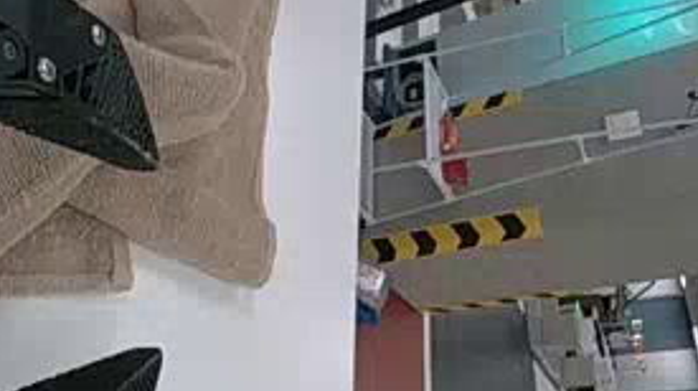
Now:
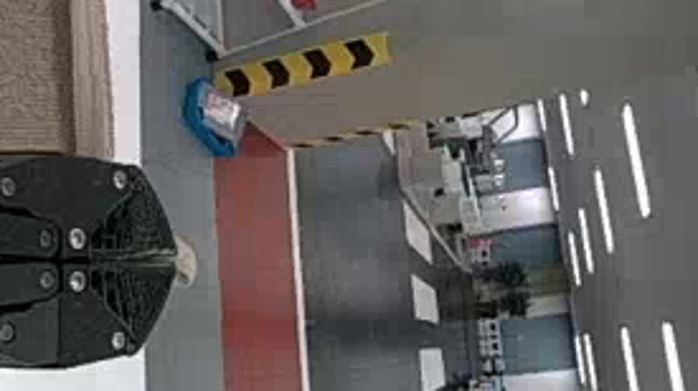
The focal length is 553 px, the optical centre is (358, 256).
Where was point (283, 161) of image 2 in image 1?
[419, 325]
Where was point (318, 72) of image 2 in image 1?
[466, 242]
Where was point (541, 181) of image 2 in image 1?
[685, 342]
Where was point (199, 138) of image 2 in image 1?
hidden
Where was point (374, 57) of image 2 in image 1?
[526, 229]
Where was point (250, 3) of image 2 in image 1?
[400, 177]
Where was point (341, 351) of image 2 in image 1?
out of view
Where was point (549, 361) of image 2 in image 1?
out of view
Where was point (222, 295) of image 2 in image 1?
out of view
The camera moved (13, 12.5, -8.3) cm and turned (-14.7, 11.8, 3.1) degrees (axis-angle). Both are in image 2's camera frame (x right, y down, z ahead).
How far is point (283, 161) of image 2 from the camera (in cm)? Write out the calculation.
In image 1: (419, 325)
Lens distortion: small
Without the rotation = (419, 325) rotated by (14.7, -11.8, -3.1) degrees = (304, 182)
Shift in x = 304 - 283 = 21 px
Pixels from centre = 304 - 358 = -54 px
Depth = (focal length * move right - pixels from centre * move ahead) / shift = (553 * 13 - (-54) * (-8.3)) / 21 = (7189 - 448.2) / 21 = 6740.8 / 21 = 321.0 cm
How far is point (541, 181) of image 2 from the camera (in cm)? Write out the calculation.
In image 1: (685, 342)
Lens distortion: small
Without the rotation = (685, 342) rotated by (14.7, -11.8, -3.1) degrees = (545, 184)
Shift in x = 545 - 541 = 4 px, too small to triangulate
Depth by eye: about 1258.0 cm
